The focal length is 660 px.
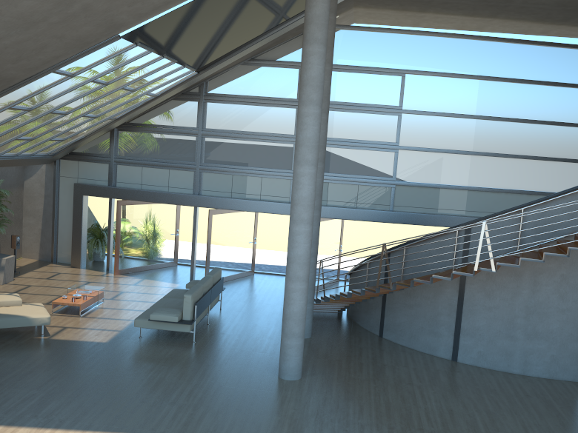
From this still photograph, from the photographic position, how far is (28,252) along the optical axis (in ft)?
60.8

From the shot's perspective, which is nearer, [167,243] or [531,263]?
[531,263]

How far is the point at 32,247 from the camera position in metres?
18.5

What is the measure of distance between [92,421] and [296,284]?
11.7 ft

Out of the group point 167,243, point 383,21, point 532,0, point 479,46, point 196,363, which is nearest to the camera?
point 196,363

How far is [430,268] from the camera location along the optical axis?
40.4 ft

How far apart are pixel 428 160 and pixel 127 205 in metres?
7.85

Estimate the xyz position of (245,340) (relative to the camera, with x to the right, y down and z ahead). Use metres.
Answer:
(-0.82, 2.36, 12.47)

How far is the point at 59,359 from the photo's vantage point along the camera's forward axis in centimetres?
1081

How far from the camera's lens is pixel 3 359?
10640 millimetres

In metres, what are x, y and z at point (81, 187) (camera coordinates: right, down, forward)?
(-5.48, -0.76, 17.52)

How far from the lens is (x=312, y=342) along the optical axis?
12.7 m

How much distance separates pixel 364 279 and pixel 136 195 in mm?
6638

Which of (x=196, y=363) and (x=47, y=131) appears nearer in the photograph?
(x=196, y=363)

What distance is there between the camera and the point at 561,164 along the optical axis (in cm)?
1659

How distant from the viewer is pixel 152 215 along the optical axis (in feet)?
59.2

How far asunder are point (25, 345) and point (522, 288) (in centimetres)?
869

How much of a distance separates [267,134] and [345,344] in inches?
243

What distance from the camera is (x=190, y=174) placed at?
1698 centimetres

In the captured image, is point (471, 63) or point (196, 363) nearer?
point (196, 363)

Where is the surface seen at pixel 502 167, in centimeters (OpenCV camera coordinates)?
(540, -123, 1649)

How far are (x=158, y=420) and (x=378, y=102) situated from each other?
33.0 feet

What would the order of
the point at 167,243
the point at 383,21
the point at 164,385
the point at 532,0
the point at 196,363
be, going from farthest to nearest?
the point at 167,243 > the point at 383,21 > the point at 532,0 > the point at 196,363 > the point at 164,385
